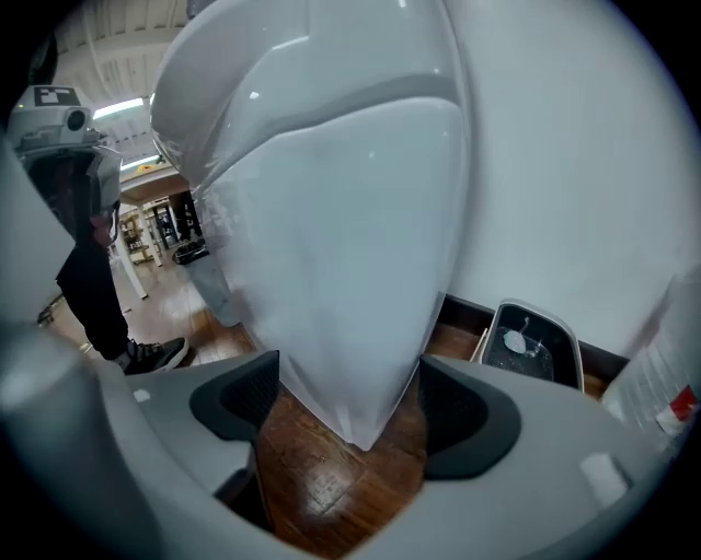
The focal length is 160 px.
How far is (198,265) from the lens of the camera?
377 mm

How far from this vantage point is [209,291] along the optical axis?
1.349 ft

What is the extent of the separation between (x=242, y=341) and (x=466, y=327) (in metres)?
0.623

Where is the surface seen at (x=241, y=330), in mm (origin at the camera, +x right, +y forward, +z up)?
(-343, 453, -171)

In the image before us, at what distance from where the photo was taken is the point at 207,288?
15.94 inches

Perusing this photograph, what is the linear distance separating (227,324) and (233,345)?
93 millimetres

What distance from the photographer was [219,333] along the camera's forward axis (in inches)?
17.53

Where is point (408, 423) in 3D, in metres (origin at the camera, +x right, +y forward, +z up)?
(0.102, 0.227, -0.262)

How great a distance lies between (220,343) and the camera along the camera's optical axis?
0.412 metres

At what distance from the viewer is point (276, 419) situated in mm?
256

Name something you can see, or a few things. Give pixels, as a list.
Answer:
- white tray (531, 341)

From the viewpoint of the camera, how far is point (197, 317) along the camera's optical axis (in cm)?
51.6

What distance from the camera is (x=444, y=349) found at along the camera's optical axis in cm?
34.7
